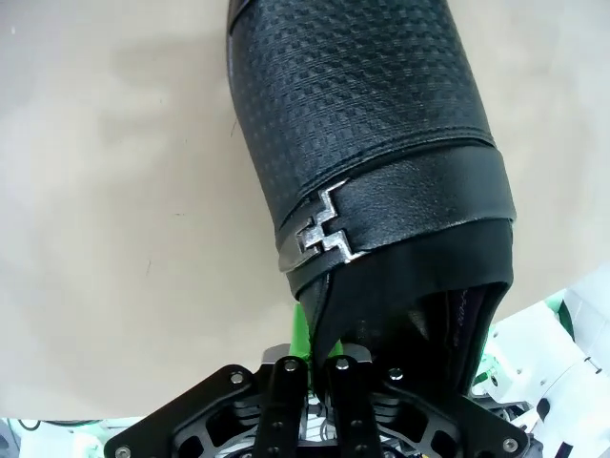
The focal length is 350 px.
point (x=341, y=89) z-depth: 93 millimetres
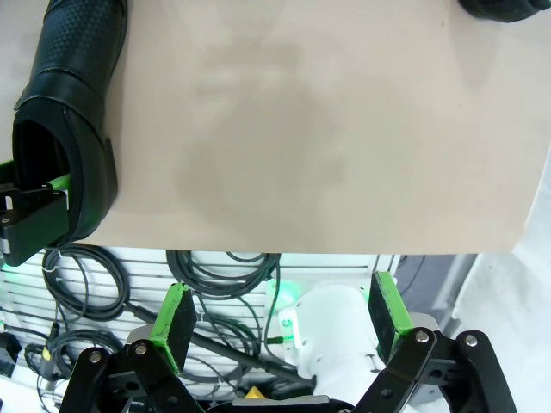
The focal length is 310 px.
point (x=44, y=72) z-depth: 160 millimetres
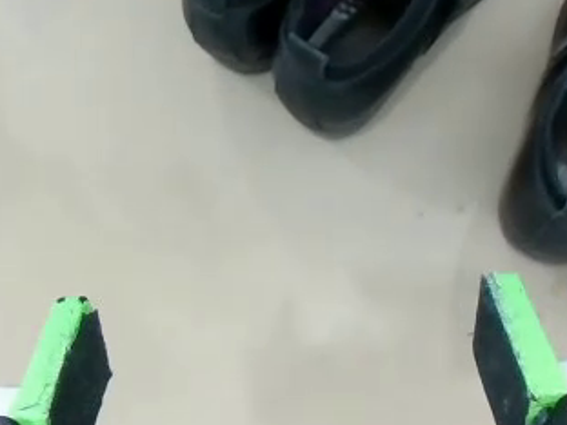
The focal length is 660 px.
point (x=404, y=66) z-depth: 354 millimetres
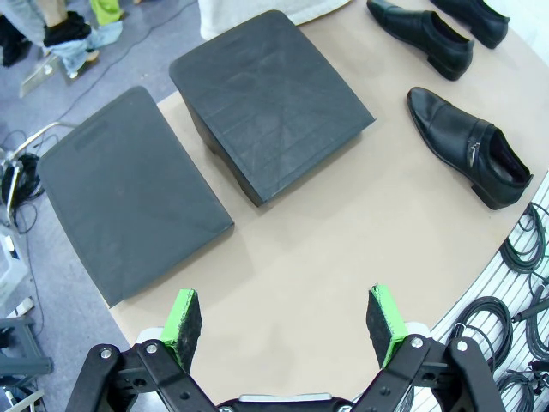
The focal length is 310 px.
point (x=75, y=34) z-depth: 1463 millimetres
